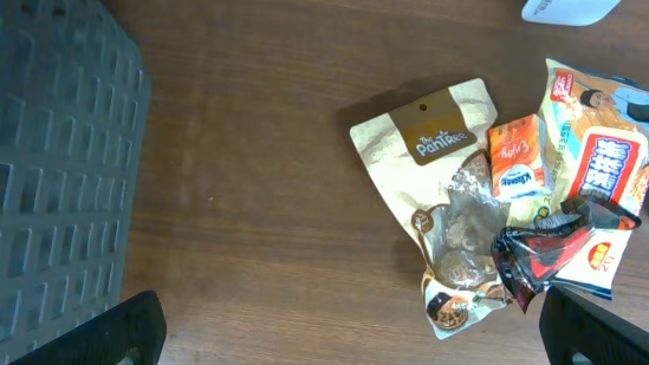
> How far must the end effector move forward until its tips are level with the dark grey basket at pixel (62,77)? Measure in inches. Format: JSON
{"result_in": 7.2}
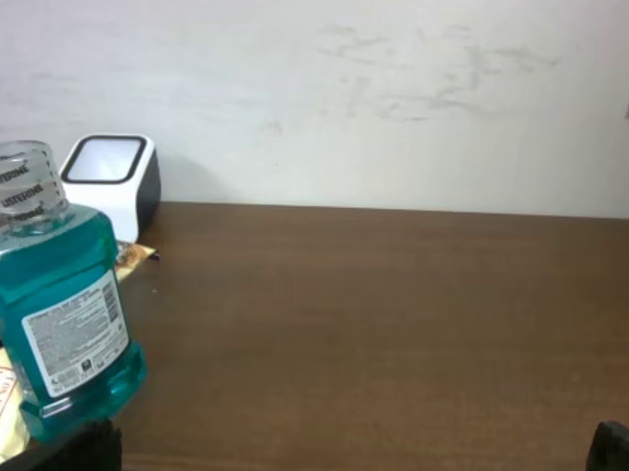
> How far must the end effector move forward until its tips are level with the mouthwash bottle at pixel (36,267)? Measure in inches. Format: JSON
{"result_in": 5.9}
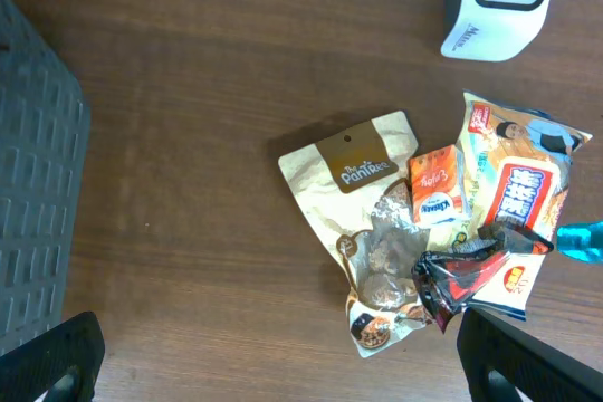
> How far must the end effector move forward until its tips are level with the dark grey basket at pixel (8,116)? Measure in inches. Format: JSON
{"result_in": 7.2}
